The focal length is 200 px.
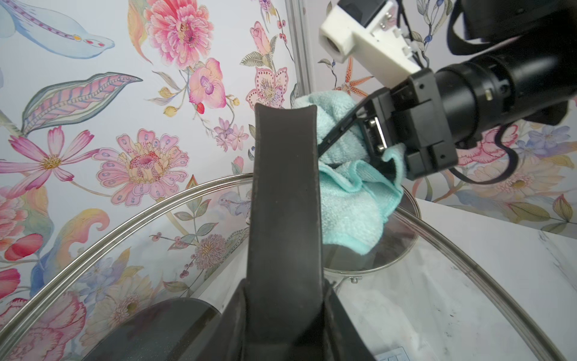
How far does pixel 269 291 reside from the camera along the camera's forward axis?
0.243 ft

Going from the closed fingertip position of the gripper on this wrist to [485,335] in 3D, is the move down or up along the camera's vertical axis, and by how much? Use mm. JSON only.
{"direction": "down", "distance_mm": 184}

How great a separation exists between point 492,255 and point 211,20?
725 mm

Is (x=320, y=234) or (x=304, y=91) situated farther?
(x=304, y=91)

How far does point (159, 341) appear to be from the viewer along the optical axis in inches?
14.05

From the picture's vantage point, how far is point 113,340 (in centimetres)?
35.1

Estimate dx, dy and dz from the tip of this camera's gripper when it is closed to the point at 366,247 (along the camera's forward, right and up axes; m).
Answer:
(0.066, 0.064, -0.003)

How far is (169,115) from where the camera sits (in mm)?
397

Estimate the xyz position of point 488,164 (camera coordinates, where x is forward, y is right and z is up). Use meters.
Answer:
(0.467, 0.470, 0.026)

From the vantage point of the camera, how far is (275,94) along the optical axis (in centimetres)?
59.0

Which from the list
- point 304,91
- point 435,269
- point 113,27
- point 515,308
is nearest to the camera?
point 515,308

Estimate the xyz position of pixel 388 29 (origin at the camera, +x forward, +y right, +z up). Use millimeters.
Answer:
(163, 83, 111)

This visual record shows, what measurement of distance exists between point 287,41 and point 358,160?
53.2 centimetres

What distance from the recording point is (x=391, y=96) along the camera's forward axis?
6.12 inches

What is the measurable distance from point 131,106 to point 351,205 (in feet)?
1.286

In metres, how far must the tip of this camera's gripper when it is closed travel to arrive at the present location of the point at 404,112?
0.132

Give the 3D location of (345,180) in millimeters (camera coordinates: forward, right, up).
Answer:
(176, 52, -3)

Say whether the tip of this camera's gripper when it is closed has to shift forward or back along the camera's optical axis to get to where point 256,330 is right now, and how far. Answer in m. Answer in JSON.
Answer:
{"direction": "back", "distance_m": 0.024}

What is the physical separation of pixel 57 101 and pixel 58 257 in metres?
0.223

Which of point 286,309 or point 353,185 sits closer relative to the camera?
point 286,309

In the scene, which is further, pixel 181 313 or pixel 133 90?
pixel 181 313

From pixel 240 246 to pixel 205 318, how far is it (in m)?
0.232

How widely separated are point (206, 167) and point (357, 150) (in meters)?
0.394

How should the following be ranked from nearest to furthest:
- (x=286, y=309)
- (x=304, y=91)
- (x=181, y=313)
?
(x=286, y=309)
(x=181, y=313)
(x=304, y=91)

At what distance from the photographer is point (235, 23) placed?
1.488 ft

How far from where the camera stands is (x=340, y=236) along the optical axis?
6.23 inches

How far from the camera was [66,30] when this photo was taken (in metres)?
0.277
